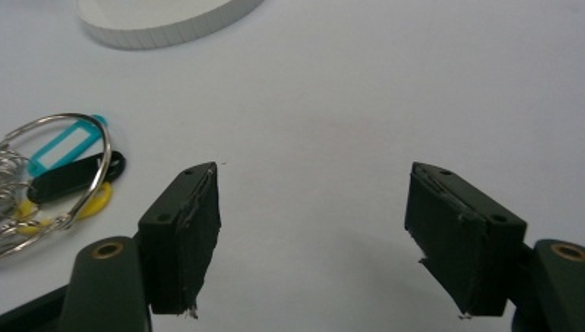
point <488, 131> range from camera: 15.4 centimeters
point <145, 63> compared to point <569, 147>, nearer: Point <569, 147>
measured depth of point <516, 12>: 20.0 centimeters
nearer of point <159, 66> and point <100, 228>: Point <100, 228>
viewer distance to point <292, 31>: 21.6 centimeters
distance point <292, 31> to point <100, 228>: 16.5 centimeters
